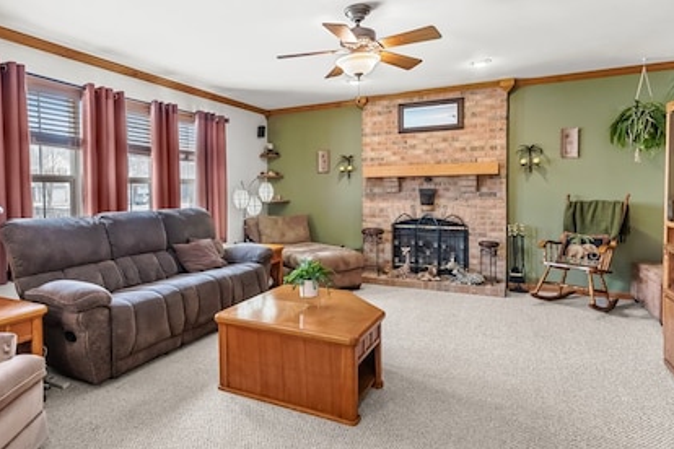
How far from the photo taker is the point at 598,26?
3576mm

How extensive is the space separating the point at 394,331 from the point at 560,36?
109 inches

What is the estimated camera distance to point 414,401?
2.69m

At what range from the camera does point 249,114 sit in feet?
20.4

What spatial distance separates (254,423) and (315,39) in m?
2.81

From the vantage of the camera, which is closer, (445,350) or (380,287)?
(445,350)

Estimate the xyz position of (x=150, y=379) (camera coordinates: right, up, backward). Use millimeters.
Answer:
(-1208, -990, -2821)

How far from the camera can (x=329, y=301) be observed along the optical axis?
299 cm

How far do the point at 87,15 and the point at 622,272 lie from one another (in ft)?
18.4

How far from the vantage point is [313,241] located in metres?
6.55

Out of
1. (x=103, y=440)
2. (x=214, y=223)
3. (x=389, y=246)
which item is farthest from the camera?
(x=389, y=246)

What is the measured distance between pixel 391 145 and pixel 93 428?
15.2ft

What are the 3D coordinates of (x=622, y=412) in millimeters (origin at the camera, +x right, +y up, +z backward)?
(1503, -989, -2694)

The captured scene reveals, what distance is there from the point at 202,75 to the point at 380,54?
2.31 metres

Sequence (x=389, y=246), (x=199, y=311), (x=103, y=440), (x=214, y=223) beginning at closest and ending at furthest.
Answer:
(x=103, y=440) → (x=199, y=311) → (x=214, y=223) → (x=389, y=246)

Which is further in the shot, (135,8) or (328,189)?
(328,189)

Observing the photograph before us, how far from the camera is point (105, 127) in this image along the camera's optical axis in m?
3.79

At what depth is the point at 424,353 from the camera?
11.3ft

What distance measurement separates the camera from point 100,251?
3.35m

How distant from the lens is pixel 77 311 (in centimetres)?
259

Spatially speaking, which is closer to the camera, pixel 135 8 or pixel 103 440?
pixel 103 440

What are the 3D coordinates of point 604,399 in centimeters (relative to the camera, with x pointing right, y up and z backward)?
(149, -98, -284)

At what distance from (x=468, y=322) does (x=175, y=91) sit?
3824 millimetres
